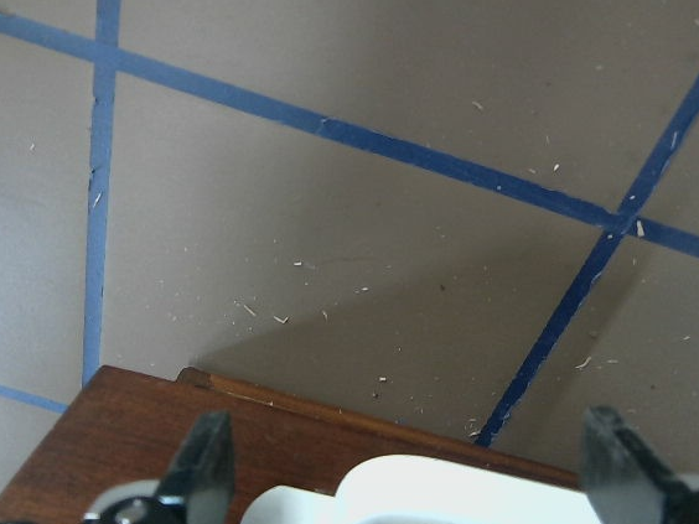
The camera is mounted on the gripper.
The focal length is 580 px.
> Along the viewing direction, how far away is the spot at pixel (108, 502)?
~4.0 in
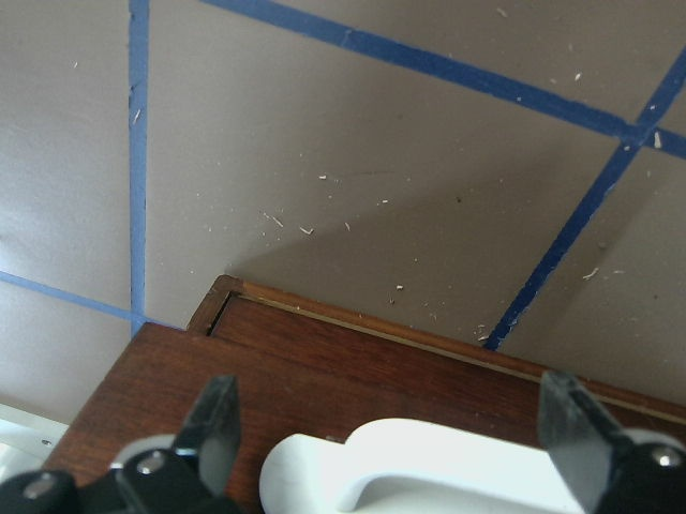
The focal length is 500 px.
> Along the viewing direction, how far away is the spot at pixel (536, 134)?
~9.4 in
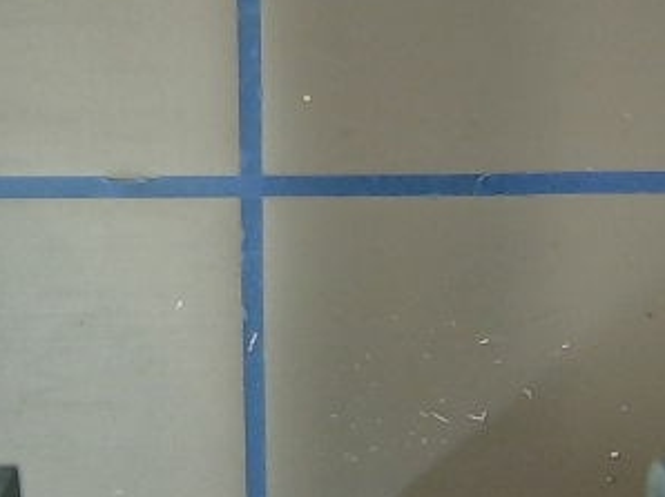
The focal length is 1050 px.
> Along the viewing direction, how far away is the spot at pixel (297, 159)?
~17.6 in
